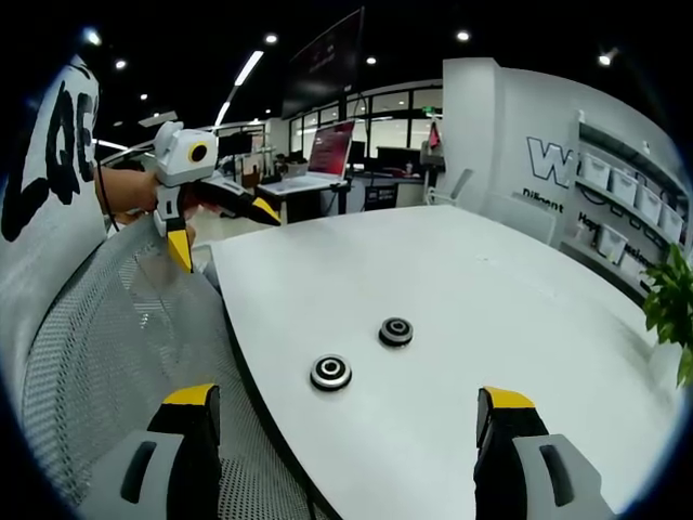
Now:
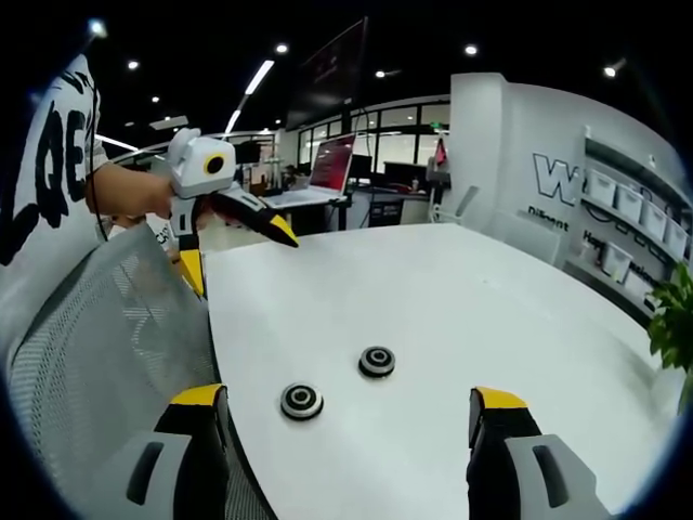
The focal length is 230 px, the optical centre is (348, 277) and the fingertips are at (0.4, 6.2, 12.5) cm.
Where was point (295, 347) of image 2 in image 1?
[315, 323]
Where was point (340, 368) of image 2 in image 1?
[361, 340]
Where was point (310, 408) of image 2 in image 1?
[340, 378]
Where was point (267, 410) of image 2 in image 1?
[298, 383]
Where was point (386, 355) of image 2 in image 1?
[404, 325]
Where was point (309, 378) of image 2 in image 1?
[335, 350]
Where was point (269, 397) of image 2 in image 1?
[298, 370]
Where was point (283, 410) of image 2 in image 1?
[313, 381]
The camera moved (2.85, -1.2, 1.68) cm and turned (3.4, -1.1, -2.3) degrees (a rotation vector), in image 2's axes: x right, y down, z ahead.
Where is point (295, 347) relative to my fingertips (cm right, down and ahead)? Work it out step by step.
Same point in image 1: (315, 323)
Lens distortion: too large to triangulate
Depth ≈ 29.1 cm
Right of the camera ≈ -7.1 cm
Down from the camera ≈ 9.4 cm
Offset = (right, down, depth) - fingertips = (-7.1, 9.4, 29.1) - (0.4, 6.2, 12.5) = (-7.5, 3.2, 16.6) cm
Between the fingers? no
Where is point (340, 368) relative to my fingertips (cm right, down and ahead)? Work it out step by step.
Same point in image 1: (361, 340)
Lens distortion: small
With the camera's turn undone = (361, 340) rotated by (-3.4, 1.1, 2.3) degrees = (363, 356)
Parallax in x = 363 - 340 = 23 px
Pixels from centre = 363 - 348 = 15 px
Depth = (focal length * move right - pixels from centre * move ahead) / parallax = (230 * 2.85 - 15 * 1.68) / 23 = (655.5 - 25.2) / 23 = 630.3 / 23 = 27.4 cm
Right of the camera ≈ -1.0 cm
Down from the camera ≈ 11.6 cm
Offset = (right, down, depth) - fingertips = (-1.0, 11.6, 27.4) - (0.4, 6.2, 12.5) = (-1.4, 5.4, 14.9) cm
Between the fingers? no
